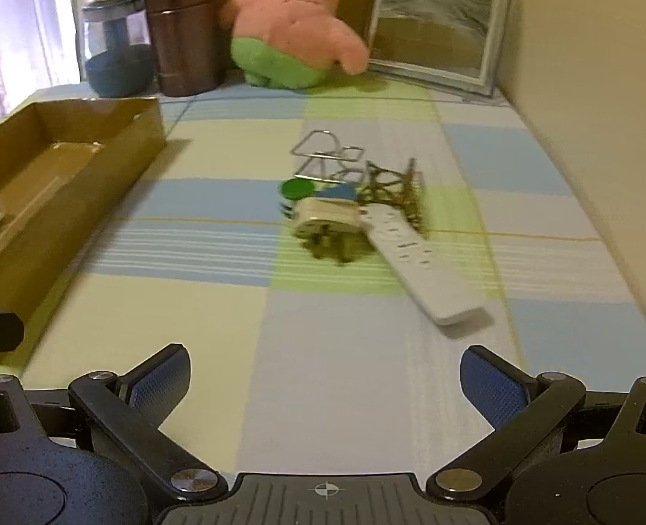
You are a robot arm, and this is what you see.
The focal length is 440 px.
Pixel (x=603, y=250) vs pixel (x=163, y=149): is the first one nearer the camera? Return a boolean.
True
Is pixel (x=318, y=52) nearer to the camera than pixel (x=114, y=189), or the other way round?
pixel (x=114, y=189)
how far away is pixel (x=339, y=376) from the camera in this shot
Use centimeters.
27.3
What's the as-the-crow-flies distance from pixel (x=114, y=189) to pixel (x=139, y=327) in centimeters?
18.2
